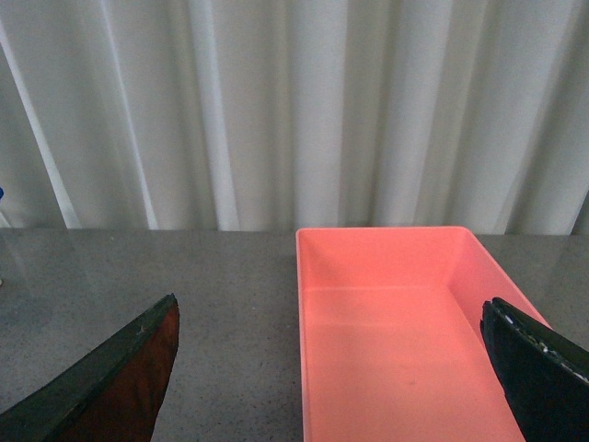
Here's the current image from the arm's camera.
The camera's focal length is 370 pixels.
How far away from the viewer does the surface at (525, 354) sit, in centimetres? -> ~8.2 centimetres
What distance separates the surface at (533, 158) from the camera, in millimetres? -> ~651 millimetres
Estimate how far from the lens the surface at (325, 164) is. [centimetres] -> ~66.0 centimetres
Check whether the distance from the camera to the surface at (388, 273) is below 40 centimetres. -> no
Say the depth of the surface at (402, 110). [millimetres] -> ~604 millimetres
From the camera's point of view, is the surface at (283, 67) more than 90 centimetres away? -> no
